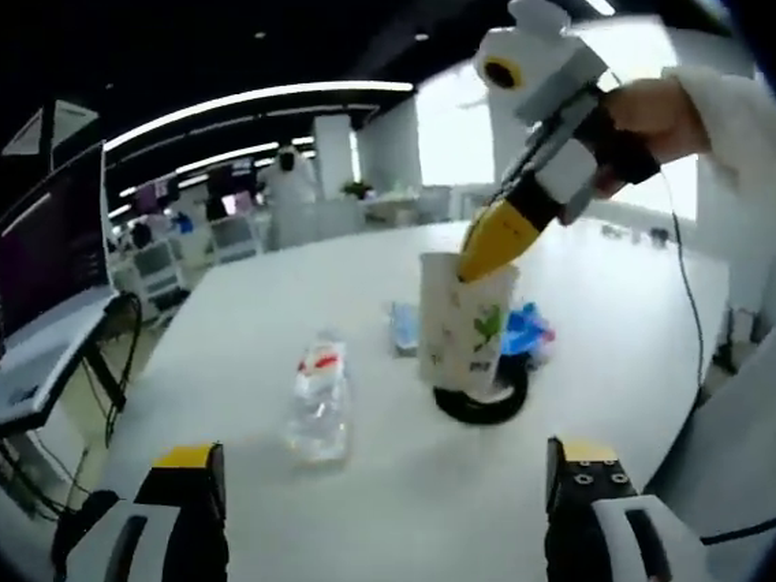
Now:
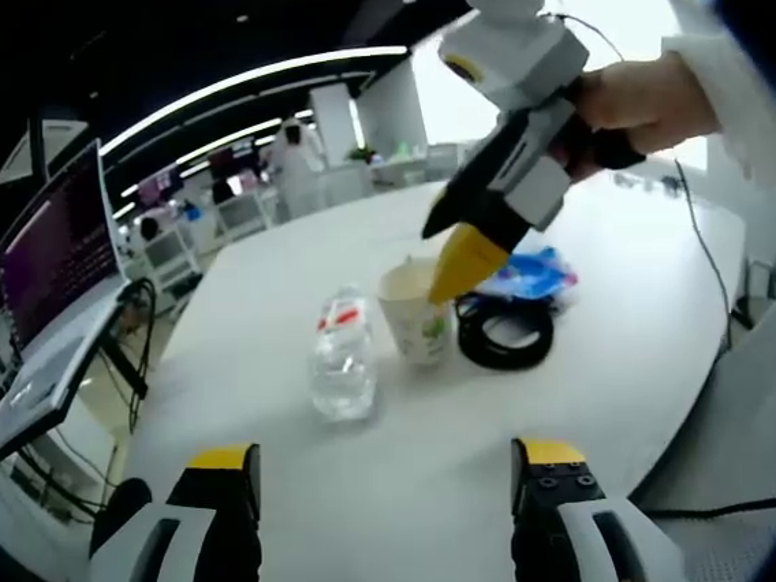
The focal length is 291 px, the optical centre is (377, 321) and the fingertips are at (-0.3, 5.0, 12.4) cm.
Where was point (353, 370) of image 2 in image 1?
[327, 415]
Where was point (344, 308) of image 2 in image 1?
[323, 352]
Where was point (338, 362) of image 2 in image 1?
[313, 406]
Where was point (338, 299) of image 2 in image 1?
[318, 342]
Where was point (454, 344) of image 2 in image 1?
[431, 397]
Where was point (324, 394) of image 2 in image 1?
[299, 434]
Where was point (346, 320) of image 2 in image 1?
[324, 365]
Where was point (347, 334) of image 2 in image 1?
[324, 379]
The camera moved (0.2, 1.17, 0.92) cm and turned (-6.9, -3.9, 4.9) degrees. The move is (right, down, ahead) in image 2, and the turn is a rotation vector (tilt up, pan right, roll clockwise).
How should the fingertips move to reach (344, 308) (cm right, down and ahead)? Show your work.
Match in image 1: (323, 352)
Lens distortion: too large to triangulate
Estimated depth ≈ 28.0 cm
Right of the camera = (x − centre x) × depth ÷ focal length = (344 − 377) × 28.0 ÷ 291 = -3.2 cm
Down from the camera = (y − centre y) × depth ÷ focal length = (308 − 321) × 28.0 ÷ 291 = -1.3 cm
From the fingertips = (right, down, depth) − fingertips = (-3.2, -1.3, 28.0) − (-0.3, 5.0, 12.4) = (-2.9, -6.3, 15.6) cm
Between the fingers? no
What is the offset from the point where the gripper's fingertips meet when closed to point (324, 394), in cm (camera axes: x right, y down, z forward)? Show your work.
Match in image 1: (299, 434)
Lens distortion: small
Without the rotation = (299, 434) rotated by (6.9, 3.9, -4.9) degrees = (330, 399)
Parallax in x = 330 − 324 = 6 px, too small to triangulate
Estimated depth ≈ 24.6 cm
Right of the camera ≈ -4.6 cm
Down from the camera ≈ 6.4 cm
From the fingertips = (right, down, depth) − fingertips = (-4.6, 6.4, 24.6) − (-0.3, 5.0, 12.4) = (-4.3, 1.4, 12.2) cm
Between the fingers? no
